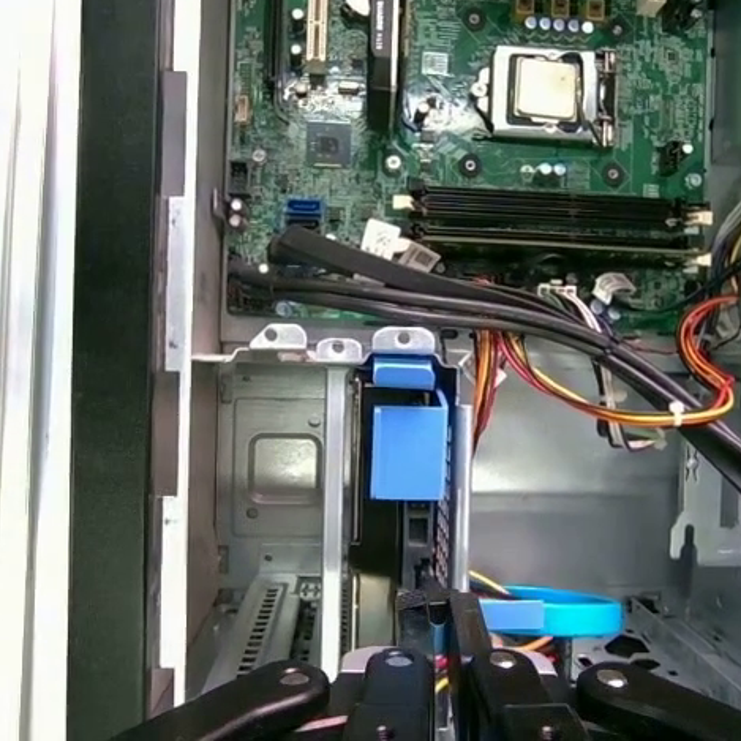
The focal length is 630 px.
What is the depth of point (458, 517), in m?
0.183
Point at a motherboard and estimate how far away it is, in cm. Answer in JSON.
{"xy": [507, 131], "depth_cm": 31.3}
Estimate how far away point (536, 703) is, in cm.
9.1
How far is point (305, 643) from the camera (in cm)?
25.0
